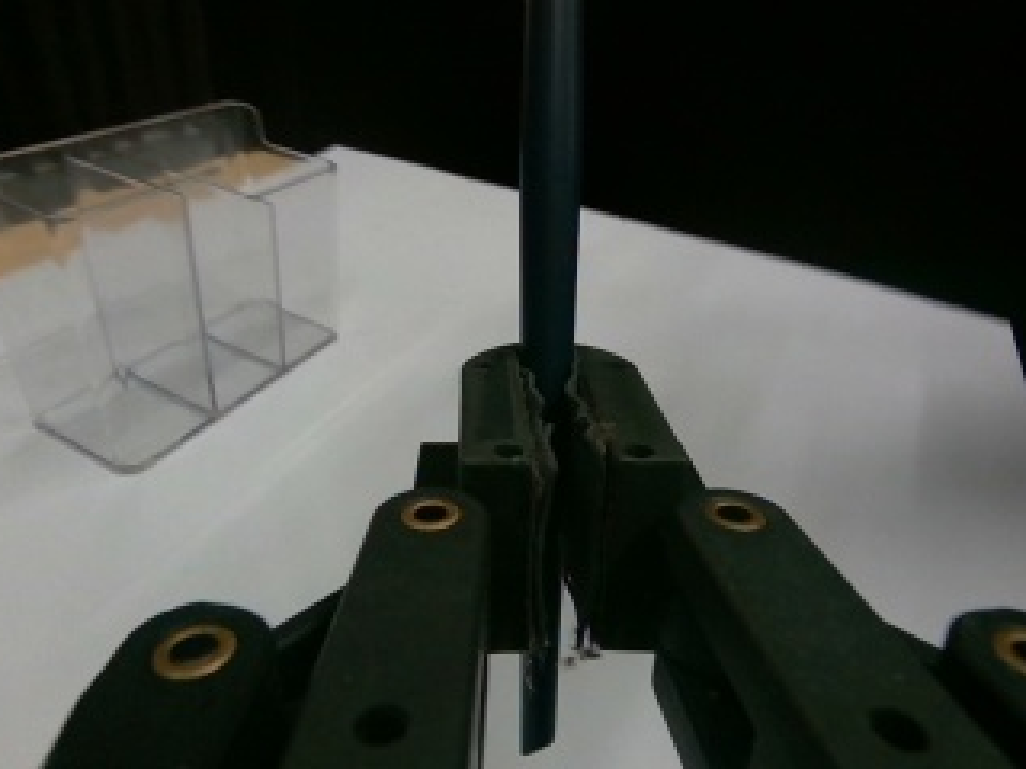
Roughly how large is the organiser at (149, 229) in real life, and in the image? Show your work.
True size: about 13.4 cm
Edge pixels: (0, 329), (336, 245)
Size in pixels = sqrt((336 - 0)^2 + (329 - 245)^2) = 346 px
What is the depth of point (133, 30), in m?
2.17
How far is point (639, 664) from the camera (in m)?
0.21
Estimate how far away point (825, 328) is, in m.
0.40
